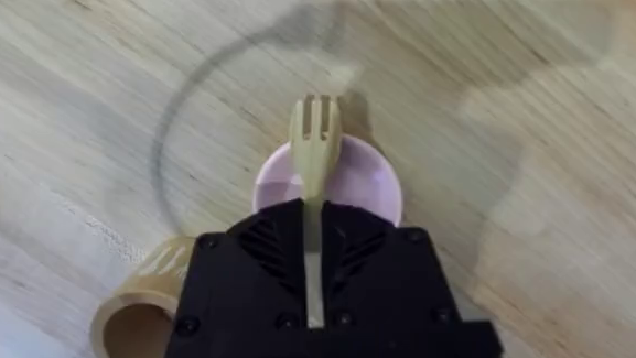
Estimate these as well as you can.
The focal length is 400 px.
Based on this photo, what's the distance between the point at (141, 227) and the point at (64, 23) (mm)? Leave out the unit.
118

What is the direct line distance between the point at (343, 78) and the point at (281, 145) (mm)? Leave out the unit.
48

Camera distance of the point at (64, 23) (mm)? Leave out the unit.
208

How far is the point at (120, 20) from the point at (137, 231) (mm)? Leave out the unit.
118

